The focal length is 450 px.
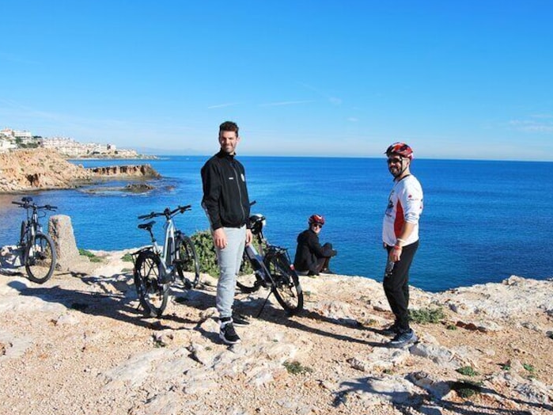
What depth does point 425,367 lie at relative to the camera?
18.2ft

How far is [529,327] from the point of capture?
7.90 meters

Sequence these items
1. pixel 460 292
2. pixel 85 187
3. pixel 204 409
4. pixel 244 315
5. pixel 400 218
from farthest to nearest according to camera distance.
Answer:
pixel 85 187 → pixel 460 292 → pixel 244 315 → pixel 400 218 → pixel 204 409

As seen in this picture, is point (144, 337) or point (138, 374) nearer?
point (138, 374)

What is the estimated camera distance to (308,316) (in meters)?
7.58

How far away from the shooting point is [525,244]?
101 ft

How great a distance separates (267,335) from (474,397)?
288cm

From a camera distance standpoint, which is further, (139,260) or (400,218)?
(139,260)

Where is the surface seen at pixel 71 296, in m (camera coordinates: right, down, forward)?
(-3.90, 1.70, 8.63)

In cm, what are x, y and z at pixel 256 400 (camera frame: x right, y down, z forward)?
(-21, 207, 479)

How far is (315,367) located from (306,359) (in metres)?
0.24

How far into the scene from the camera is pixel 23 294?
8.78 meters

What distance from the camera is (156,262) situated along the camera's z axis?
7.35 metres

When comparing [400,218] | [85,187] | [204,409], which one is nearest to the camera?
[204,409]

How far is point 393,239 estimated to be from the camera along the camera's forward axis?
6.01m

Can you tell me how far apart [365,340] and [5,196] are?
65.6 metres

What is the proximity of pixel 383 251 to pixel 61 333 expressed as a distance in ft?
75.6

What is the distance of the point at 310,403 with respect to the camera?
4.71 meters

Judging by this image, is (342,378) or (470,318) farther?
(470,318)

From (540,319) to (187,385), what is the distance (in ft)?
24.7

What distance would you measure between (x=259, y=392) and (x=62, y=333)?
3564mm

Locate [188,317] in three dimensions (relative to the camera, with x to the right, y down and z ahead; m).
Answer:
(-1.45, 1.83, 7.44)

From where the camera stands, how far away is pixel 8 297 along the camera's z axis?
849cm
